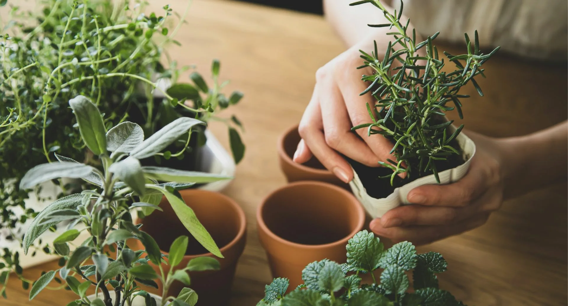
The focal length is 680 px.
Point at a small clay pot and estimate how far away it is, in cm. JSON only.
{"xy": [307, 226], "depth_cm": 58.5}
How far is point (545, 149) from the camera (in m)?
0.646
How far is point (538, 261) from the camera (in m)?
0.584
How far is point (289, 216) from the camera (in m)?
0.574
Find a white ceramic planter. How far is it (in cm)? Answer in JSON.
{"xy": [404, 191], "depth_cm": 51.0}
